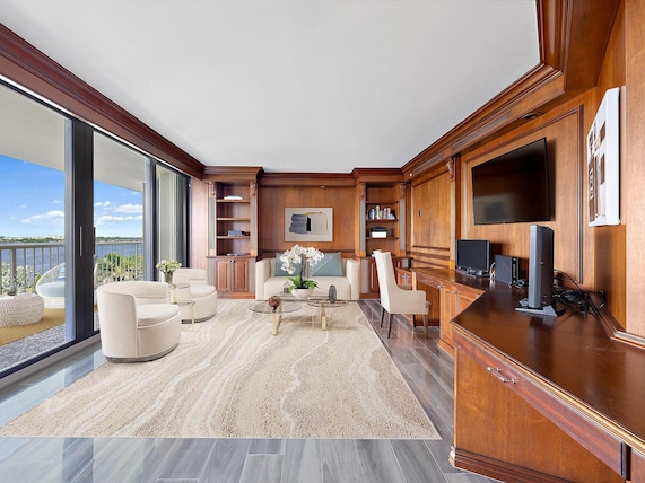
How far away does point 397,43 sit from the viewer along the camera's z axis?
6.56ft

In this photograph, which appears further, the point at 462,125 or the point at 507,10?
the point at 462,125

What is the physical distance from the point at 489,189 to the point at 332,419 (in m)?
2.73

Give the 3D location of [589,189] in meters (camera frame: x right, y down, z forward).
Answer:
(1.69, -0.33, 2.00)

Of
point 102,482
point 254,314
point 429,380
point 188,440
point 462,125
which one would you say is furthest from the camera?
point 254,314

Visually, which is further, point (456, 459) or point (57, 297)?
point (57, 297)

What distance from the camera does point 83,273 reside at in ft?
9.36

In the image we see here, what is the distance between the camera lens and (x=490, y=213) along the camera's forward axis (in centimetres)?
326

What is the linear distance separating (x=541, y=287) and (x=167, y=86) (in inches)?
120

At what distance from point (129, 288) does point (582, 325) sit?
3710 mm

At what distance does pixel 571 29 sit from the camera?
167 centimetres

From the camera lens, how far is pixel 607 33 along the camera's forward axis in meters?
1.68

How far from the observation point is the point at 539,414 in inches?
59.3

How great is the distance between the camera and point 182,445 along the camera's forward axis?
1683mm

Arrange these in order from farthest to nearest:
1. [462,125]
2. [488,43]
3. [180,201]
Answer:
[180,201], [462,125], [488,43]

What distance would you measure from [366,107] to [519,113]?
1.31m

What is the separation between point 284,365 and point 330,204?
4.05 m

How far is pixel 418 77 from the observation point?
2438 millimetres

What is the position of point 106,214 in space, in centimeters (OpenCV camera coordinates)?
(-301, -37, 406)

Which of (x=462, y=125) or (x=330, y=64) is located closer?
(x=330, y=64)

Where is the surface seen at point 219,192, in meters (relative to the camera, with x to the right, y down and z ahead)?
(-2.06, -0.98, 5.91)

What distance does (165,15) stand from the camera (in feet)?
5.57

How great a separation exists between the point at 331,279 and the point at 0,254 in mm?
4440
